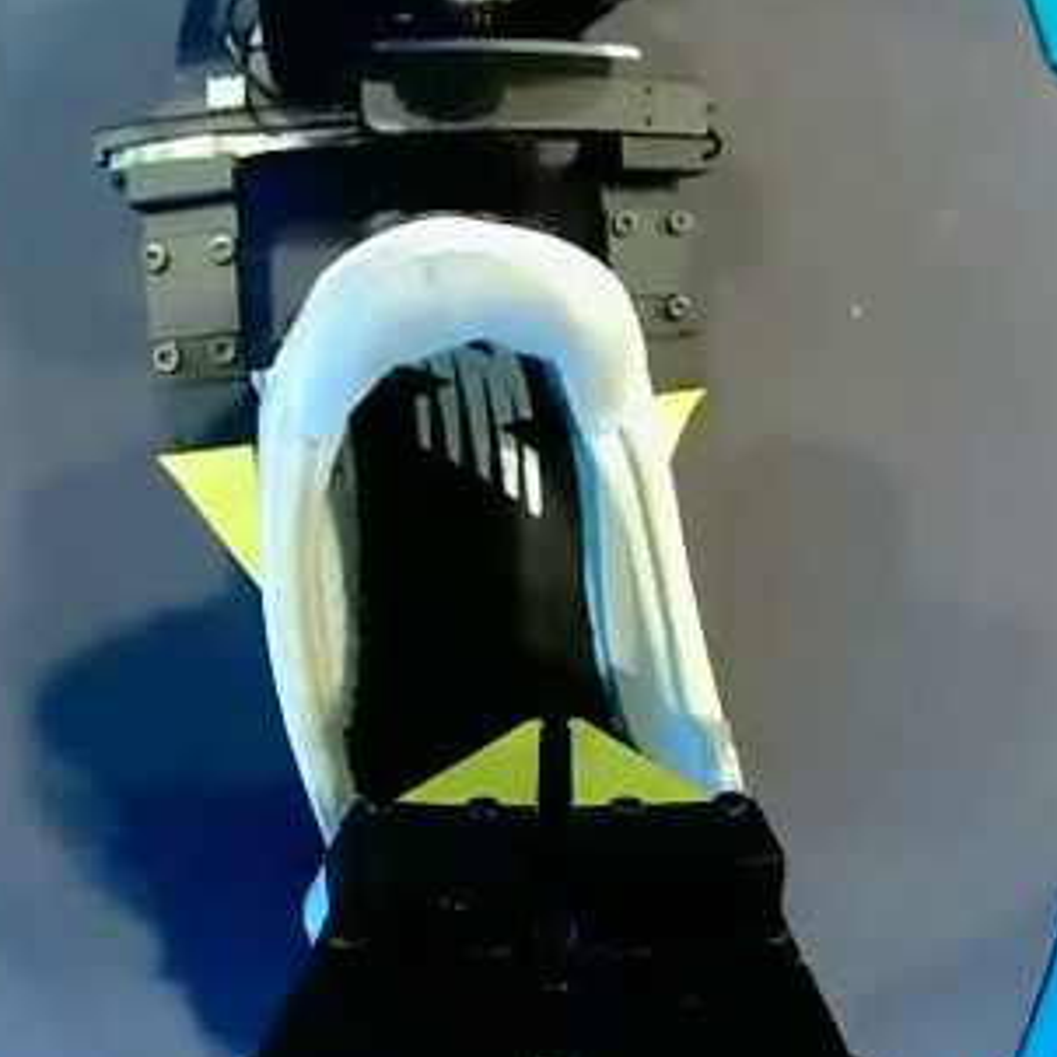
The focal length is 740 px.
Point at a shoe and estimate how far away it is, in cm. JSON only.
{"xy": [477, 565], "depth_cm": 16.4}
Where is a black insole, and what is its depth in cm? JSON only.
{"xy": [435, 505], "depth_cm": 16.3}
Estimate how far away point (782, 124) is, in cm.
22.3
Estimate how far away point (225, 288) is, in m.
0.13
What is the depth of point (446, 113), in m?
0.13
